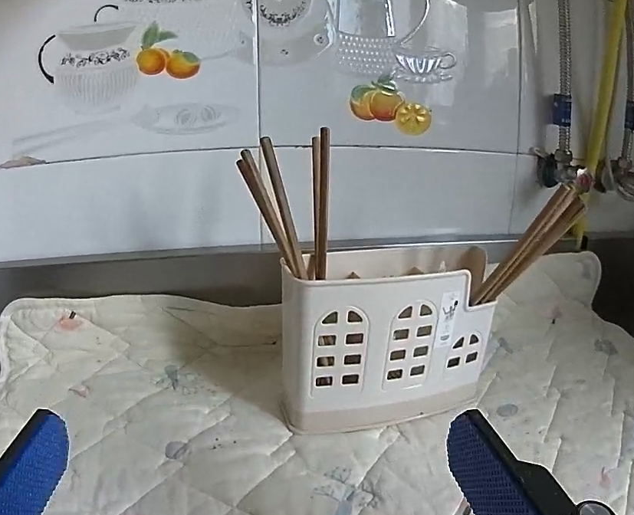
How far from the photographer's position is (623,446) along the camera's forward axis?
0.353 metres

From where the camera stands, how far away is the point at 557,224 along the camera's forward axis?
1.201 ft

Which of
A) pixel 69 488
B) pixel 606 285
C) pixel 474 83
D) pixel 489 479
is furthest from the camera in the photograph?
pixel 606 285

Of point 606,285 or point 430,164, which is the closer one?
point 430,164

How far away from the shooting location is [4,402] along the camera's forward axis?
0.382 m

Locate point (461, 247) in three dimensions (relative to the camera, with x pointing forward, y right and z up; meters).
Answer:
(0.446, 0.141, 0.010)

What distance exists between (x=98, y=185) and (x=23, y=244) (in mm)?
115

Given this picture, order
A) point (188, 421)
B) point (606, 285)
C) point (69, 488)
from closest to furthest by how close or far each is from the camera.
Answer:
point (69, 488) < point (188, 421) < point (606, 285)

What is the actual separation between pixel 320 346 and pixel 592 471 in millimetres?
268

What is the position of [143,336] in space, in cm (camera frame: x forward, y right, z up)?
(48.1, -18.6, -8.5)

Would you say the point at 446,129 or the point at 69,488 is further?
the point at 446,129

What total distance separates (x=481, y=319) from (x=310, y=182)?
236mm

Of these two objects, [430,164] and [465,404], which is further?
[430,164]

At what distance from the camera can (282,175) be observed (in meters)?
0.508

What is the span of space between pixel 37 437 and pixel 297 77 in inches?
17.98

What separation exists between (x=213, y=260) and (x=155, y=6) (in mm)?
279

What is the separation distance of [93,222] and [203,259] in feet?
0.427

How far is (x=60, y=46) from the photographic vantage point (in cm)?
40.3

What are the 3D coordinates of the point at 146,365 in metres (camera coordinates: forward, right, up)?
(0.469, -0.179, -0.114)

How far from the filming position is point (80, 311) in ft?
1.508

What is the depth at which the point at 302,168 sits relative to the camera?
51.1 cm

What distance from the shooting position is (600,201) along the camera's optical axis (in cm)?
62.3

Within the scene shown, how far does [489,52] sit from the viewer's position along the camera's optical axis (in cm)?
51.8
